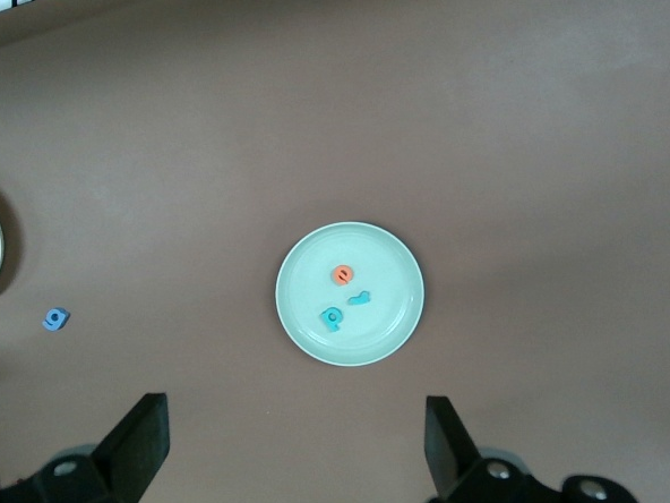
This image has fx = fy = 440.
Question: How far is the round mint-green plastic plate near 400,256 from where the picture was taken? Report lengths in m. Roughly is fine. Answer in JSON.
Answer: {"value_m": 0.59}

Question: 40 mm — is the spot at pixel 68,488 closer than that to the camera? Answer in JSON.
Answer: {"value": false}

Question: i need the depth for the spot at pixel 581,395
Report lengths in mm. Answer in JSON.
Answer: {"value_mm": 632}

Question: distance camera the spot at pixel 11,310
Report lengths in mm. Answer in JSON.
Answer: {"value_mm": 613}

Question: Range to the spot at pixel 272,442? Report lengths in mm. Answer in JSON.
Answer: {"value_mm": 642}

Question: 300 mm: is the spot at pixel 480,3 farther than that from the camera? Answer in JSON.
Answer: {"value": true}

